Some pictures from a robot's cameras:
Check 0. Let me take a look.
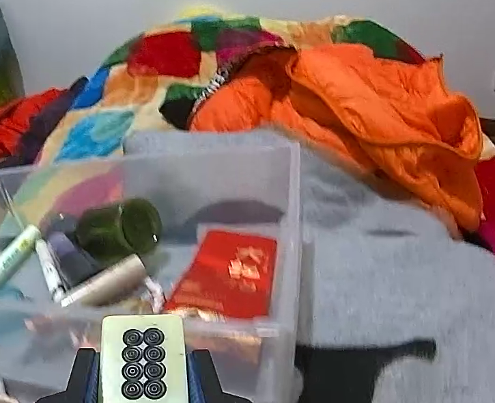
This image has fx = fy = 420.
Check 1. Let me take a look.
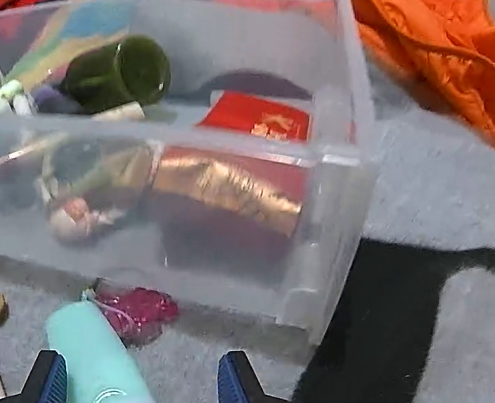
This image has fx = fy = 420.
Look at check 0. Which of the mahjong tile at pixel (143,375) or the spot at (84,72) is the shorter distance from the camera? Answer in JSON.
{"answer": "mahjong tile at pixel (143,375)"}

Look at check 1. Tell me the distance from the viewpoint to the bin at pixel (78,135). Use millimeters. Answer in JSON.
{"answer_mm": 107}

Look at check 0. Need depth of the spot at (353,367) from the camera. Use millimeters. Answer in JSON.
{"answer_mm": 213}

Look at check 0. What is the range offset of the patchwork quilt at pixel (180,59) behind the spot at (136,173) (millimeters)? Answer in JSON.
{"answer_mm": 516}

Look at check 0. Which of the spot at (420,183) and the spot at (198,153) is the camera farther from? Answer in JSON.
{"answer": "spot at (420,183)"}

